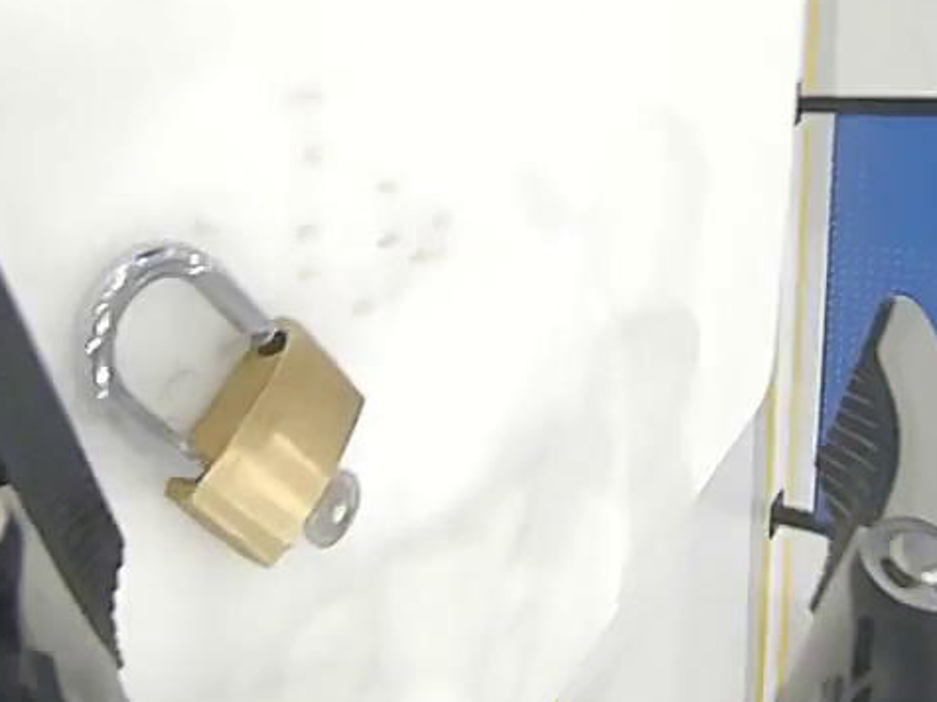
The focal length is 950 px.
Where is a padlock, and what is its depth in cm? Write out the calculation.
Position in the image: (275, 438)
Edge pixels: (172, 457), (302, 327)
Span in the image = sqrt((302 - 172)^2 + (457 - 327)^2) = 184 px
Physical span ≈ 3.8 cm
Distance = focal length * physical span / span in the image = 950 * 3.8 / 184 = 19.6 cm
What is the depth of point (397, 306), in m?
0.253
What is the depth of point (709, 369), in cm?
53.3
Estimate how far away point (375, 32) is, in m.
0.227
